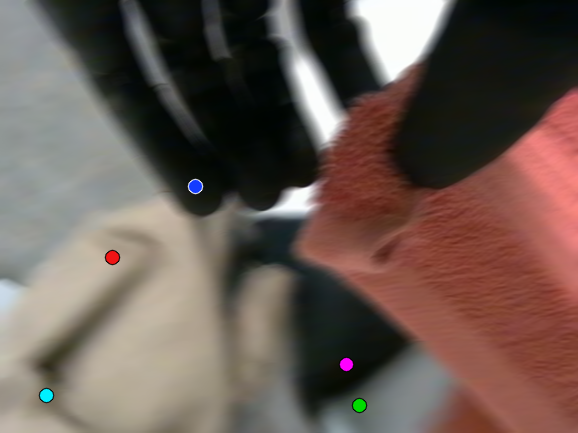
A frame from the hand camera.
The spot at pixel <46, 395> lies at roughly 0.24 metres from the camera.
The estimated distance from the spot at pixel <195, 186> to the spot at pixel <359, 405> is 0.22 metres.
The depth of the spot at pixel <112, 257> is 0.28 metres.
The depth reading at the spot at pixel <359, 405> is 0.28 metres.
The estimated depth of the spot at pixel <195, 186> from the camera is 0.12 metres.
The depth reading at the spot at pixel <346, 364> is 0.28 metres.
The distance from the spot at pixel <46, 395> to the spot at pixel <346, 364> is 0.17 metres.
